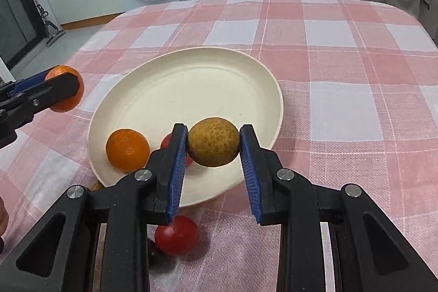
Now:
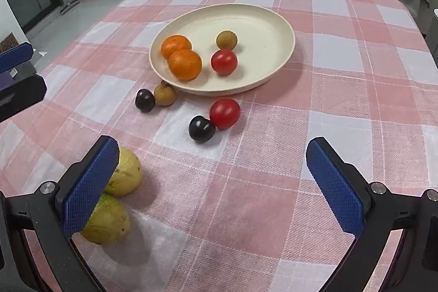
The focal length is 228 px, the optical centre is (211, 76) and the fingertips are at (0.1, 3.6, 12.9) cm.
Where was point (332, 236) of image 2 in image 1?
out of view
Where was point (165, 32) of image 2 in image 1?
[114, 95]
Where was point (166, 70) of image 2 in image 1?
[106, 162]
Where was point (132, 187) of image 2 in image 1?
out of view
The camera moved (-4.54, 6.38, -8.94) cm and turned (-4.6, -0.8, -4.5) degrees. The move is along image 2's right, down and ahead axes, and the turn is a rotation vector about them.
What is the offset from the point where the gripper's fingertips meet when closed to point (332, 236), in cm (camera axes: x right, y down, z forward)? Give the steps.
Same point in image 1: out of view, so can't triangulate
Depth: about 13.4 cm
Right of the camera: about 10.1 cm
Down from the camera: about 13.3 cm
Offset = (right, down, depth) - fingertips = (10.1, 13.3, 13.4) - (0.1, 3.6, 12.9) = (10.0, 9.7, 0.5) cm
Between the fingers? no
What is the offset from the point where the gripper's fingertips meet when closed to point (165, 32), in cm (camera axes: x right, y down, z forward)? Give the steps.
Same point in image 1: (114, 95)
Lens distortion: too large to triangulate
Depth: about 34.6 cm
Right of the camera: about -7.2 cm
Down from the camera: about -6.8 cm
Offset = (right, down, depth) - fingertips = (-7.2, -6.8, 34.6) - (0.1, 3.6, 12.9) = (-7.3, -10.4, 21.7) cm
Between the fingers? no
